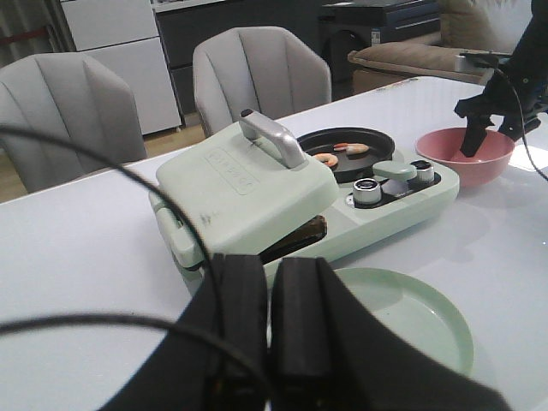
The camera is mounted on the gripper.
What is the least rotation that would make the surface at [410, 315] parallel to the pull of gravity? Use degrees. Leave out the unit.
88
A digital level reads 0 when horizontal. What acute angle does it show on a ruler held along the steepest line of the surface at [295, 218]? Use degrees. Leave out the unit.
85
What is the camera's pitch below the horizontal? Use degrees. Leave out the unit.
30
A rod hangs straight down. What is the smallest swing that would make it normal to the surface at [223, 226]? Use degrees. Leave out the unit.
14
